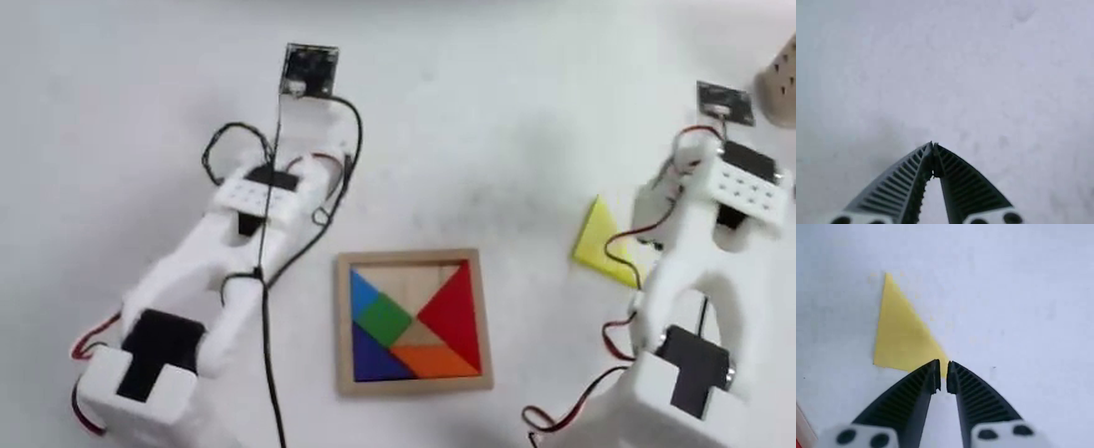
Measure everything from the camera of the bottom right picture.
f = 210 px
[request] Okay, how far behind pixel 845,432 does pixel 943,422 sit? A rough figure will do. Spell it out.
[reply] fourteen centimetres
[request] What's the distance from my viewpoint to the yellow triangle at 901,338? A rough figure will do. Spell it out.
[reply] nineteen centimetres
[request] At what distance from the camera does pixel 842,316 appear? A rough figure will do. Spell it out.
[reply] eighteen centimetres
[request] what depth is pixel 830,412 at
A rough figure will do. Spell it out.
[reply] twenty-one centimetres
